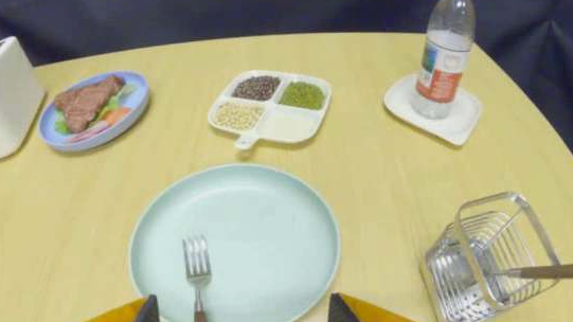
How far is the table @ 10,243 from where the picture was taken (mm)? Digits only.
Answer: 315
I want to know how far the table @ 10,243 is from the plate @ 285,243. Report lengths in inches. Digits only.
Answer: 13.7
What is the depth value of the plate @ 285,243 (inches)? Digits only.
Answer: 13.1
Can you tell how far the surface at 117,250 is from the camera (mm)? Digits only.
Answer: 325
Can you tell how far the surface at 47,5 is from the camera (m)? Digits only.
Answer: 0.618
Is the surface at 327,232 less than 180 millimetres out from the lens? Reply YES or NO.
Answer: NO.
